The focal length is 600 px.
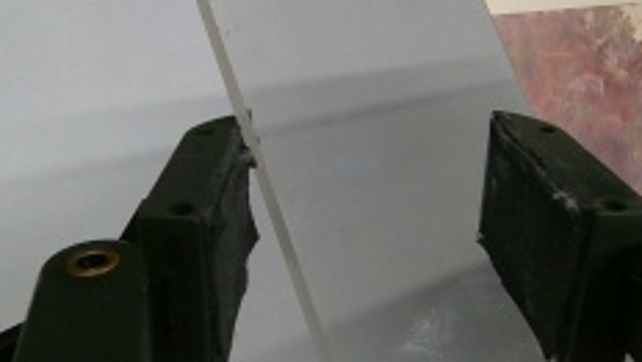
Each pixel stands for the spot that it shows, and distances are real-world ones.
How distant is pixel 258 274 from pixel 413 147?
0.344 ft

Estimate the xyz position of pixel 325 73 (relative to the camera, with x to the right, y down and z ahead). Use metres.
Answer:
(0.001, -0.021, 0.118)

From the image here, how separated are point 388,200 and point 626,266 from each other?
48mm

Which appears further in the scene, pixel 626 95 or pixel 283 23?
pixel 626 95

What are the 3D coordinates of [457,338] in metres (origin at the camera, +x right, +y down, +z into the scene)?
(0.026, 0.030, 0.113)

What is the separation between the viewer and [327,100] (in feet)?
0.382

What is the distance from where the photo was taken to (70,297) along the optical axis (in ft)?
0.227

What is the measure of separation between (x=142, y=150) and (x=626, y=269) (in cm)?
18.1

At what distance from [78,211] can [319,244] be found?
0.413 feet

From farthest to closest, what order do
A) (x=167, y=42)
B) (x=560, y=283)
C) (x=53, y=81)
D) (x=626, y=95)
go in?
(x=167, y=42), (x=53, y=81), (x=626, y=95), (x=560, y=283)

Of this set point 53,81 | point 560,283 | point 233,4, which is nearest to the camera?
point 560,283

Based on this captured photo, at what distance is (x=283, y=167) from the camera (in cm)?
10.5

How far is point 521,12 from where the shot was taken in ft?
0.516

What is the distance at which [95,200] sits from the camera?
206 mm

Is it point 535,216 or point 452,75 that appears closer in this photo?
point 535,216

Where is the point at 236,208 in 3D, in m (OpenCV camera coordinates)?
(-0.013, 0.004, 0.094)

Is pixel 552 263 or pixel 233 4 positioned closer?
pixel 552 263

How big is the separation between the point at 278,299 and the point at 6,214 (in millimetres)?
92

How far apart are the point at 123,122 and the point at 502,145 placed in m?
0.164

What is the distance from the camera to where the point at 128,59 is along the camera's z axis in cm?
24.4

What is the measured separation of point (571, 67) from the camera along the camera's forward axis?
160mm

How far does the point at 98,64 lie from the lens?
0.237 m

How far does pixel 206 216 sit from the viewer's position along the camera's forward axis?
79 millimetres
